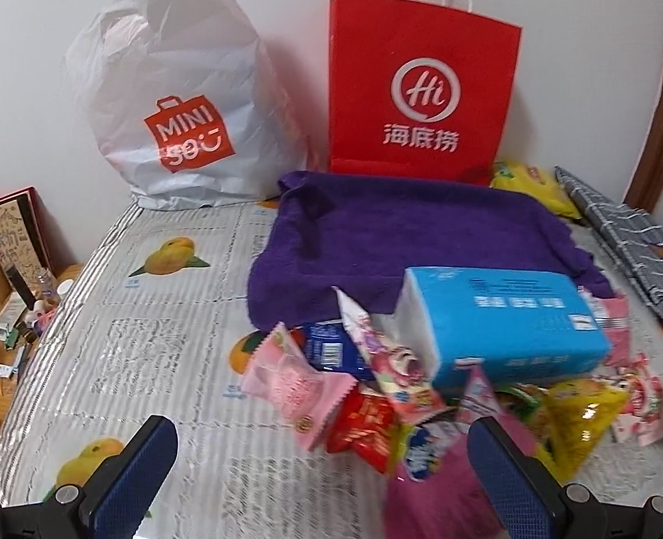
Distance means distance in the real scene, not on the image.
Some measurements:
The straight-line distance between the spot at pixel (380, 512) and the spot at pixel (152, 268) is 30 centimetres.
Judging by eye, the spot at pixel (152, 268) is 33 centimetres from the camera.
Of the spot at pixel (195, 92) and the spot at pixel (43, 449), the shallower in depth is the spot at pixel (43, 449).
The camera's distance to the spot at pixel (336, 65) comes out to 36 centimetres.
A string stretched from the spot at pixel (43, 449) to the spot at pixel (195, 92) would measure 36 centimetres.
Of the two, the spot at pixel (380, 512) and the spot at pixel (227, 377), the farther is the spot at pixel (227, 377).
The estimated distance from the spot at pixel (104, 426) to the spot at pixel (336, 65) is 42 centimetres.
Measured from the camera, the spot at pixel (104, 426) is 19 centimetres away.
